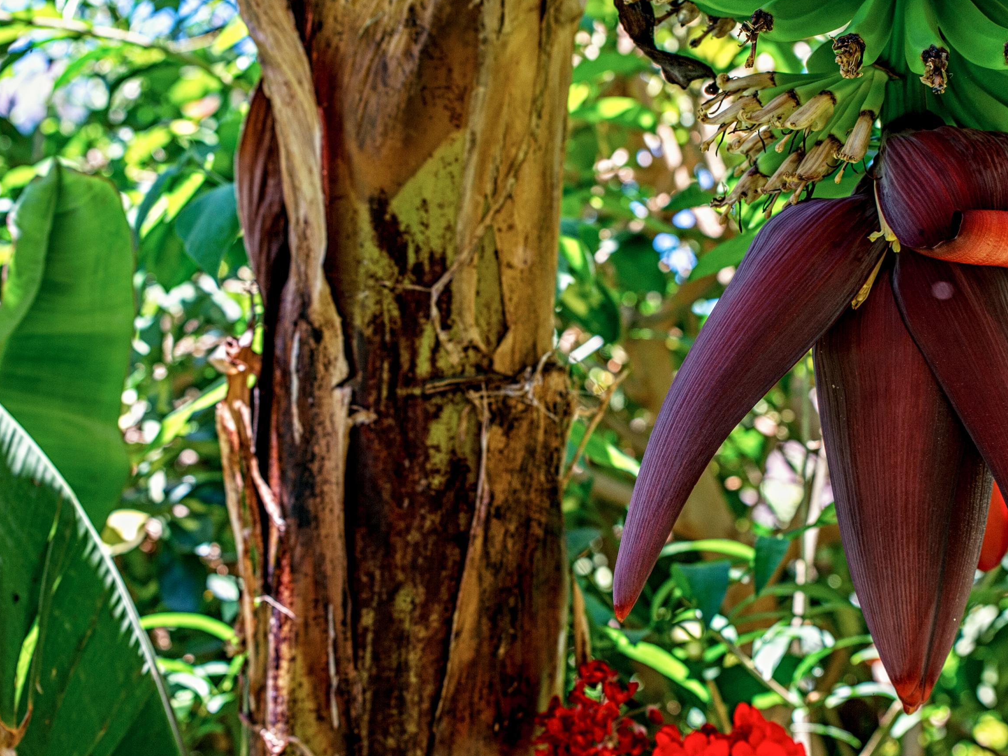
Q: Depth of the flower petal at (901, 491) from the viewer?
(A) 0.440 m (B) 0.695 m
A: B
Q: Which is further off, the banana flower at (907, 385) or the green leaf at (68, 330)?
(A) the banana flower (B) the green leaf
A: B
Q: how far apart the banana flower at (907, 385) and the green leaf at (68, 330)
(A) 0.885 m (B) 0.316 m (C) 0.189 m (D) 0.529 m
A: A
